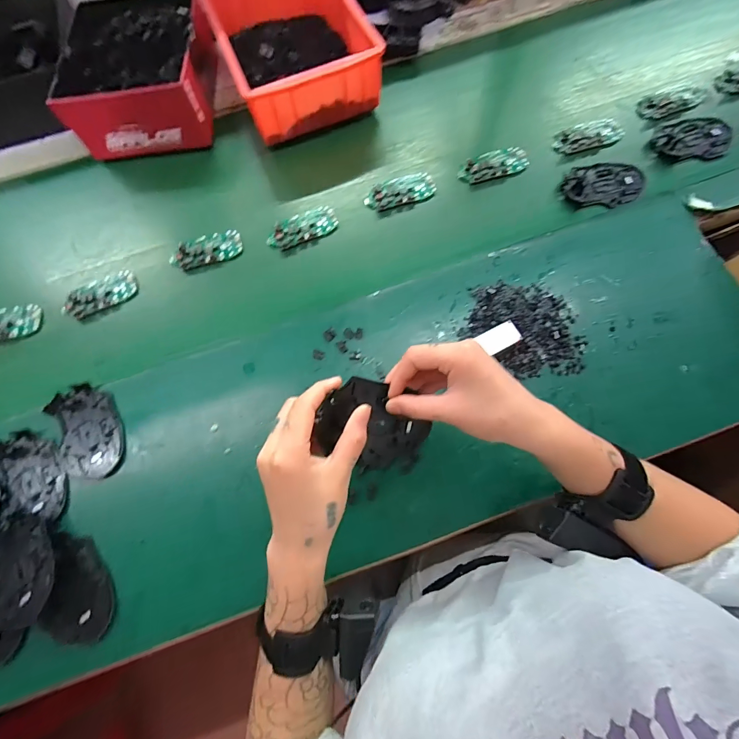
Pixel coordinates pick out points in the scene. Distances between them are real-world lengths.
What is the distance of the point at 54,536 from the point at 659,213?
840 mm

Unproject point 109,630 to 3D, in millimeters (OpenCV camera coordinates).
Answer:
(-268, 269, 379)

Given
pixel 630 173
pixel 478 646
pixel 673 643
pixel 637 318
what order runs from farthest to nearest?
1. pixel 630 173
2. pixel 637 318
3. pixel 478 646
4. pixel 673 643

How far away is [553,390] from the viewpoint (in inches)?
17.29

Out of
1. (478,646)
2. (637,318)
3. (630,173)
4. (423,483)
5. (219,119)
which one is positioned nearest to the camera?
(478,646)

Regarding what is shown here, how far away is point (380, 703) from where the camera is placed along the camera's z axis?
9.24 inches

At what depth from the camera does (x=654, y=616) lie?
21.2 cm

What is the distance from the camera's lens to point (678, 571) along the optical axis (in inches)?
12.08

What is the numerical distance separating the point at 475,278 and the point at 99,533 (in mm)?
531

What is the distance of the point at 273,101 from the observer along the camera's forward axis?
1.667 ft

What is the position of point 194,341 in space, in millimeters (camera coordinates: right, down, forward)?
(-224, -35, 470)

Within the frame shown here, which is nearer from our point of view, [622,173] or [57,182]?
[622,173]

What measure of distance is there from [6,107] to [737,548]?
1.006 metres

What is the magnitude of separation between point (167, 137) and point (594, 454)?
0.688 meters

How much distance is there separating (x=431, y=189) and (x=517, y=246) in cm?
14.8

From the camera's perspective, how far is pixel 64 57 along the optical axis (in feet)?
1.791

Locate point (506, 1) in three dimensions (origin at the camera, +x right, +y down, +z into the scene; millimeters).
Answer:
(237, -635, 640)

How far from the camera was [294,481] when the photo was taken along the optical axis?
0.269 metres

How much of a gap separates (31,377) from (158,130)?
1.280 feet

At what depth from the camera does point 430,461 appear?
416mm

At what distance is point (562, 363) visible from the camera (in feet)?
1.465

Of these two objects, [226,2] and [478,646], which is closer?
[478,646]
